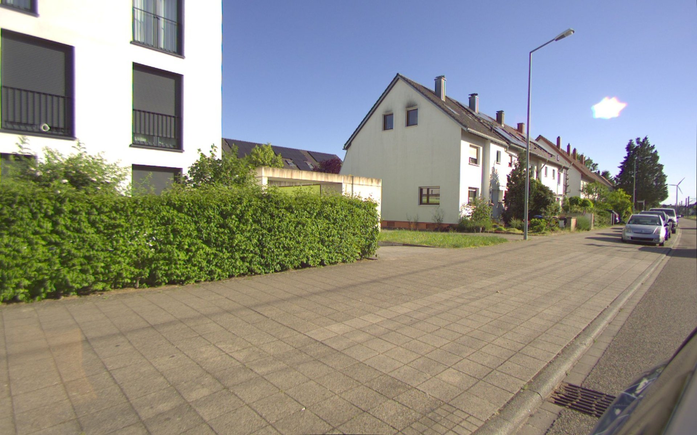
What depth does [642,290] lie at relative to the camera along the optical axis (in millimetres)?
7071

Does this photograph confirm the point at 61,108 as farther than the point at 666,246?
No

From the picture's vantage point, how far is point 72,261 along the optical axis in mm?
5071

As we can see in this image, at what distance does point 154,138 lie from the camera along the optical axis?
36.1 ft

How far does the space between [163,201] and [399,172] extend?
21.7 meters

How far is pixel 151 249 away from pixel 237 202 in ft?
5.32

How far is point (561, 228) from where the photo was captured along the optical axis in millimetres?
21293

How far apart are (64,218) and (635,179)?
324ft

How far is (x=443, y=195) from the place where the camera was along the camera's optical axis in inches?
940

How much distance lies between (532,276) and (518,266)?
107cm

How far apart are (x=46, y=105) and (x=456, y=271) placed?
10.9m

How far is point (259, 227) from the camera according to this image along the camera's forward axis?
691cm

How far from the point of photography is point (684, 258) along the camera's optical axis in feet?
39.2

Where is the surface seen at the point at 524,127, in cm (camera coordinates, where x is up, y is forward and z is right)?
(940, 4080, 2038)

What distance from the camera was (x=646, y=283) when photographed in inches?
303

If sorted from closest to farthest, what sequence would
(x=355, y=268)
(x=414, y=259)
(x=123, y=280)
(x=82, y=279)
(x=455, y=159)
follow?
1. (x=82, y=279)
2. (x=123, y=280)
3. (x=355, y=268)
4. (x=414, y=259)
5. (x=455, y=159)

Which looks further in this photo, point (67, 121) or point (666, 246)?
point (666, 246)

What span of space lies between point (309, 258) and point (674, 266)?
33.1 ft

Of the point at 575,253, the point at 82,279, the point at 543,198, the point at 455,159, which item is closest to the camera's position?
the point at 82,279

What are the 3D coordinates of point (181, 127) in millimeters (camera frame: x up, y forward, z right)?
(2629, 11454, -5165)

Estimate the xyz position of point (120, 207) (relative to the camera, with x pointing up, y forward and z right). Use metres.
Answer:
(0.08, 5.54, -3.44)

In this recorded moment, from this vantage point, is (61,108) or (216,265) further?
(61,108)

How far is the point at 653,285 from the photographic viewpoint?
750cm
